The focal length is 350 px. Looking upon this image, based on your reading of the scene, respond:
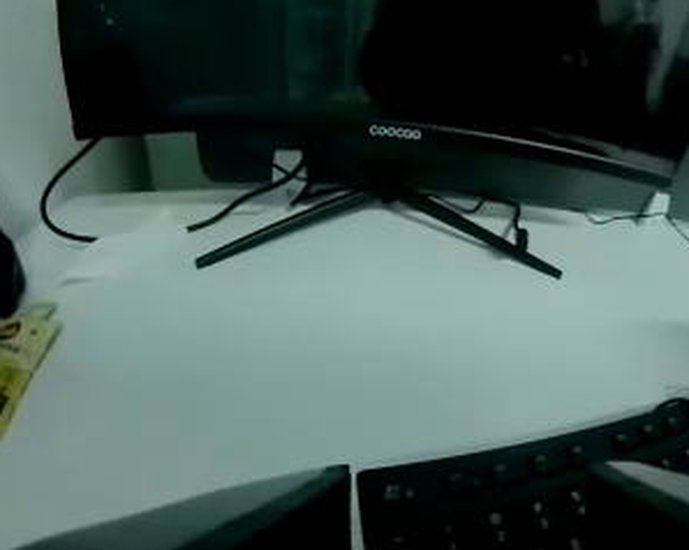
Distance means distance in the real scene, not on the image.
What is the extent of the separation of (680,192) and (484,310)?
1.487 ft

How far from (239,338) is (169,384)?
54 millimetres

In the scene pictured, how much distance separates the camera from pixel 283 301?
0.278 metres

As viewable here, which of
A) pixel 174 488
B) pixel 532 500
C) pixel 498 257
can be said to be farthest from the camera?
pixel 498 257

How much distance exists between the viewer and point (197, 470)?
0.561 feet

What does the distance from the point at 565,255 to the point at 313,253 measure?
0.876ft

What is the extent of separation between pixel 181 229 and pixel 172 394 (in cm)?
21.4

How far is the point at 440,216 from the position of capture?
0.360 meters

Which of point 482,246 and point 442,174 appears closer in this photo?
point 482,246

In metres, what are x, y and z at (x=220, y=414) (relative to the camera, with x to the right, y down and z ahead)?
(-0.073, 0.077, 0.199)

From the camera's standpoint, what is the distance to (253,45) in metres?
0.265

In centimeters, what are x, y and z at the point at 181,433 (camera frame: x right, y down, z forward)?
(-9.4, 8.4, 18.9)

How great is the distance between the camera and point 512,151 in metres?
0.286

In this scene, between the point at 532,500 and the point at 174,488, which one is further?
the point at 174,488

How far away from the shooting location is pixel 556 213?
42.5 centimetres

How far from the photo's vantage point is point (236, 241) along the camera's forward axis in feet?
1.098

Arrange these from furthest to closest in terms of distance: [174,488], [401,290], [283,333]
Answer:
[401,290] → [283,333] → [174,488]

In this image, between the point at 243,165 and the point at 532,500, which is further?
the point at 243,165

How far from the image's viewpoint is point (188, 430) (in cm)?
19.1

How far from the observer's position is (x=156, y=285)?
30.2 centimetres

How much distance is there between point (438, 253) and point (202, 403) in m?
0.236

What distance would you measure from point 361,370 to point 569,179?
1.299 feet

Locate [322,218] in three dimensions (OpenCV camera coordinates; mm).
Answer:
(-24, -60, 384)
